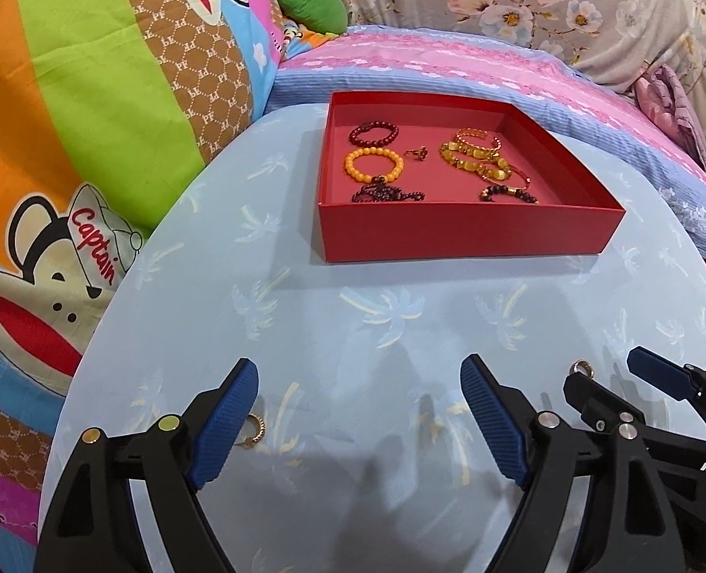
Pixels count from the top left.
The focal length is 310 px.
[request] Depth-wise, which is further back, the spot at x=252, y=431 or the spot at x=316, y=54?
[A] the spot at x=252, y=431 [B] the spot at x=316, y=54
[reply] B
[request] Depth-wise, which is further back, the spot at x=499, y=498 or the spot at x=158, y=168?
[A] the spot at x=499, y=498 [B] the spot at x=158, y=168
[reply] B
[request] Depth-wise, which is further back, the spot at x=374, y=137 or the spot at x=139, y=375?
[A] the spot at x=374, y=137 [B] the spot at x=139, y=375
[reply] A
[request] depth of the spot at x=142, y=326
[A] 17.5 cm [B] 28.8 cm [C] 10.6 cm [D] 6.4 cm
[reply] A
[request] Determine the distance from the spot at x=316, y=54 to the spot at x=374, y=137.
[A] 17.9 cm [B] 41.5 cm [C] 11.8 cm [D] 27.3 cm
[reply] B
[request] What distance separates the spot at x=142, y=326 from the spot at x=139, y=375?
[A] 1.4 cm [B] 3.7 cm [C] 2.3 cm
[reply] B
